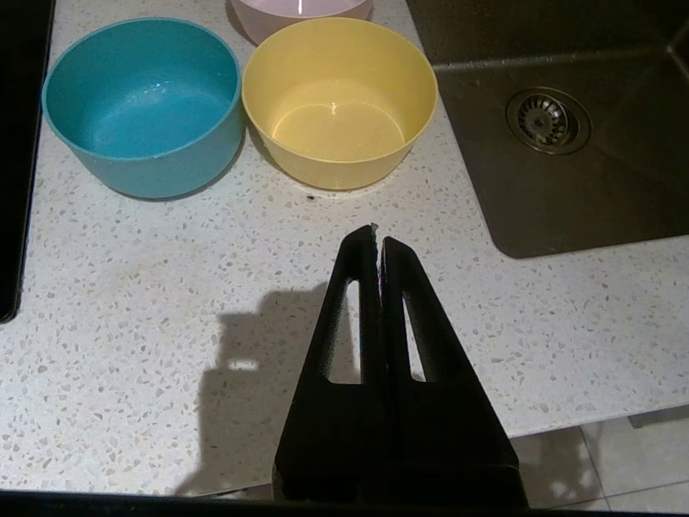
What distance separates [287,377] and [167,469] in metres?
0.076

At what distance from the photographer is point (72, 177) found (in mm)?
303

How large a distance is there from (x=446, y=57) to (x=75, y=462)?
382mm

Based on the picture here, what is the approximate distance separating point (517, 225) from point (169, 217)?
22.5 centimetres

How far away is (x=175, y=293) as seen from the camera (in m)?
0.272

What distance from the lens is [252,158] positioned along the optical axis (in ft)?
1.043

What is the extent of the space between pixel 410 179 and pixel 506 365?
13.5 centimetres

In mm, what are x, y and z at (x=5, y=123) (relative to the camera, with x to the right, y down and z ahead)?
(-239, -95, 316)

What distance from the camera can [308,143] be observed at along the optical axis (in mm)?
327

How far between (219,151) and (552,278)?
220 mm

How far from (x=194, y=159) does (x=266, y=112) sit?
78mm

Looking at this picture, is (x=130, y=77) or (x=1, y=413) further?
(x=130, y=77)

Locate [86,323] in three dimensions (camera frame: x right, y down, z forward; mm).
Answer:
(-149, 37, 261)

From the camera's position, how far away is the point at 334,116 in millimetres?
339

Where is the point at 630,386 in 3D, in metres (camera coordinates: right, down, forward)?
(0.161, 0.073, 0.265)

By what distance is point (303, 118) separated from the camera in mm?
336

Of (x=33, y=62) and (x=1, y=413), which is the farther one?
(x=33, y=62)

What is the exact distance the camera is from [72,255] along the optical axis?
0.279 metres

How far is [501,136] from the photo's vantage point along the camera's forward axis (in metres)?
0.345

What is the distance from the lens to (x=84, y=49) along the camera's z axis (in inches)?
11.71
